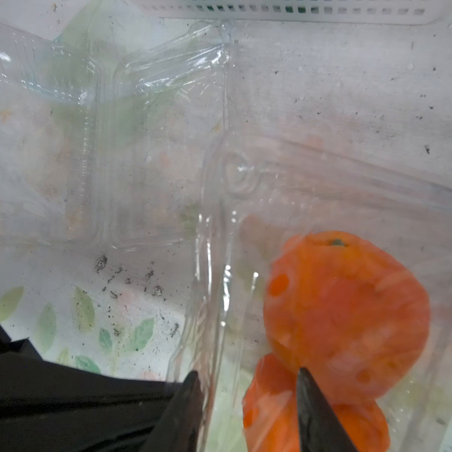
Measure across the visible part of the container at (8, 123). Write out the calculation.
Real size ≈ 22.7 cm
Opposite edges: (48, 243), (58, 43)
Apparent size = √((58 - 48)² + (243 - 43)²) = 200 px
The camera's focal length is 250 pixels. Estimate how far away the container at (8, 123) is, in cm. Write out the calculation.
Depth = focal length × real size / apparent size = 250 × 22.7 / 200 = 28.4 cm
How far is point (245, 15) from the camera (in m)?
0.236
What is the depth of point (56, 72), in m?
0.302
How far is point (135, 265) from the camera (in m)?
0.242
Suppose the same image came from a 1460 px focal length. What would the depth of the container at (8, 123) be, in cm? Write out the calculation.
Depth = focal length × real size / apparent size = 1460 × 22.7 / 200 = 165.7 cm
